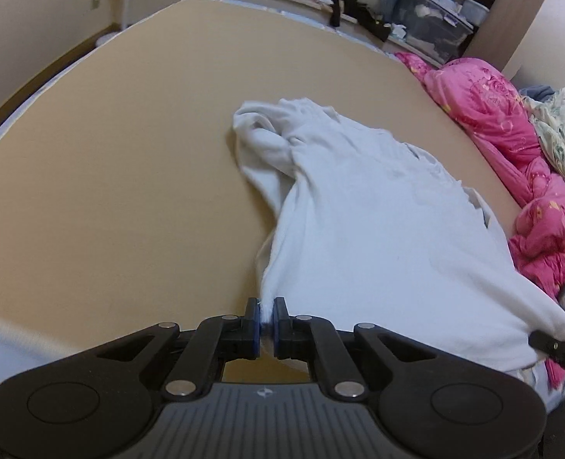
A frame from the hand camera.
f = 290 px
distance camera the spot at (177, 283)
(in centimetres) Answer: 27.8 cm
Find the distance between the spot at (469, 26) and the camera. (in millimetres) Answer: 1478 mm
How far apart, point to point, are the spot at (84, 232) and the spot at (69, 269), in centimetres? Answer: 4.9 cm
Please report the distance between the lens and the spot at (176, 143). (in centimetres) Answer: 39.4 cm
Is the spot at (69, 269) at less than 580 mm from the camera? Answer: Yes
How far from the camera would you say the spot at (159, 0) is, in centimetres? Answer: 142.0 cm
